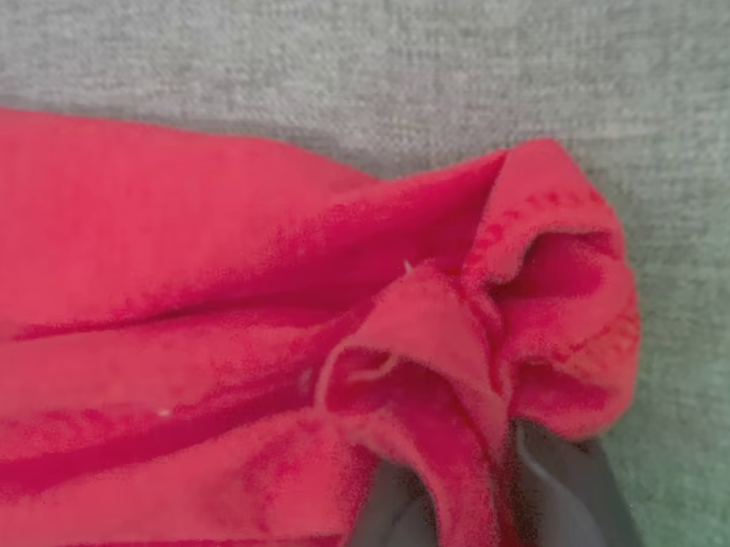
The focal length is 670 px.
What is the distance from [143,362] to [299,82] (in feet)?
0.144

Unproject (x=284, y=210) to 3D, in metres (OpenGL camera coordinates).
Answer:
(-0.010, 0.008, -0.090)

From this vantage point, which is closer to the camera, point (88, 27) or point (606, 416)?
point (606, 416)

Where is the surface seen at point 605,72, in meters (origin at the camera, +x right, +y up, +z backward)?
(0.028, 0.023, -0.074)

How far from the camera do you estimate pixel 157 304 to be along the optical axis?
100 mm

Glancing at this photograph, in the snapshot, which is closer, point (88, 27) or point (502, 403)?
point (502, 403)

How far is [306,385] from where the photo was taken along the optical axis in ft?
0.308

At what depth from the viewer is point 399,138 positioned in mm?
87

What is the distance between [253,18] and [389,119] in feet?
0.083

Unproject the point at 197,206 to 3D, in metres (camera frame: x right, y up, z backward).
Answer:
(-0.022, 0.009, -0.096)

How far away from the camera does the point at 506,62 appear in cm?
7.9

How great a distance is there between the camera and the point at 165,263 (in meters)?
0.098

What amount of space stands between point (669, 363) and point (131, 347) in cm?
7.2

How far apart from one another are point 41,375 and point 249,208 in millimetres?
40

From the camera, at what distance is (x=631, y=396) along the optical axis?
0.251 ft

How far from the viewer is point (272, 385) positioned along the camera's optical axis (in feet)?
0.313

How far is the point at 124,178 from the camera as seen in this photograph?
0.333 feet

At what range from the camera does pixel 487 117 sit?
0.081 m

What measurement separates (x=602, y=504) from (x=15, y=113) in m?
0.103

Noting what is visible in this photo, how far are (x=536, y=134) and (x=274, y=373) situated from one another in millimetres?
47
